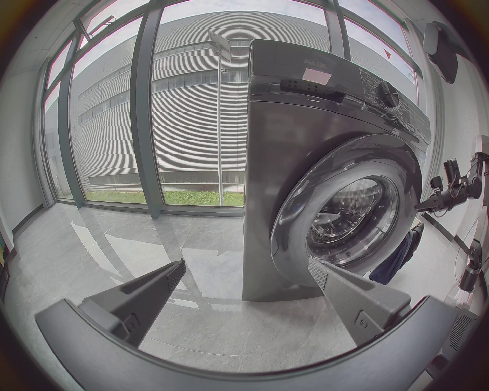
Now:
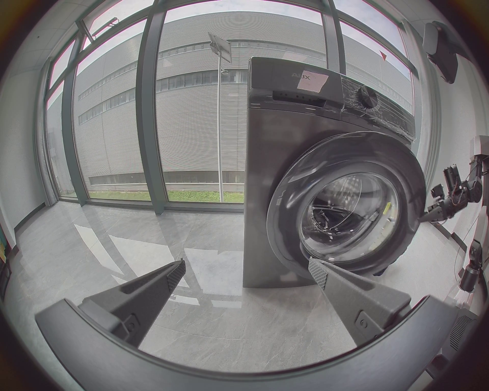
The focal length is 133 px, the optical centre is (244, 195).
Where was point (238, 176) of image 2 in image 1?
[238, 176]
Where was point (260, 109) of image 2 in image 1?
[262, 102]
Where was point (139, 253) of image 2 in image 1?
[134, 260]
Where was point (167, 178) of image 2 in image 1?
[167, 178]
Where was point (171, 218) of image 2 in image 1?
[167, 223]
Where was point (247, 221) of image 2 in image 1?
[247, 235]
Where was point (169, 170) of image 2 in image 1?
[169, 170]
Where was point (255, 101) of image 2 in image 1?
[258, 91]
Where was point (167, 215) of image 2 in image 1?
[164, 219]
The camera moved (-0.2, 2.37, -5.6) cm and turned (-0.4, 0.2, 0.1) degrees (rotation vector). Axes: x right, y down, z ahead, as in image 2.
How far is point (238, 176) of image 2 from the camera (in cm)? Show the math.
Match in image 1: (238, 176)
Lens distortion: small
With the camera's turn undone = (238, 176) rotated by (0.4, -0.2, -0.1) degrees = (237, 175)
Disparity in x = 237 − 238 = -1 px, too small to triangulate
Depth by eye ≈ 112.0 cm
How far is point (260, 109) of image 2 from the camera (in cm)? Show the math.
Match in image 1: (262, 102)
Lens distortion: too large to triangulate
Depth by eye ≈ 24.6 cm
